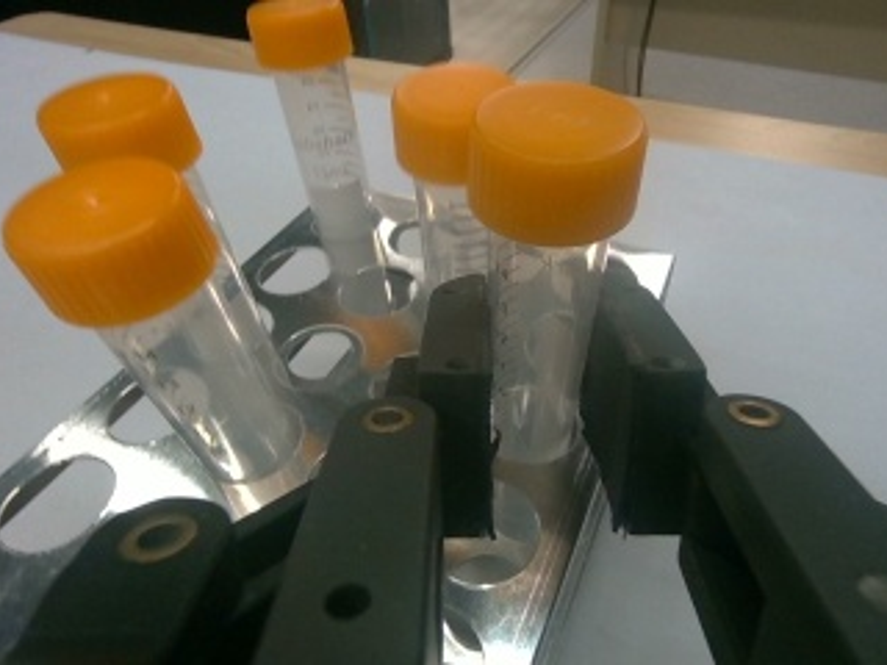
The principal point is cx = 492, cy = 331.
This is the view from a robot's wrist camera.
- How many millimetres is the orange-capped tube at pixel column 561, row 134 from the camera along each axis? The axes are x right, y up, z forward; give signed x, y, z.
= (7, 20, 59)
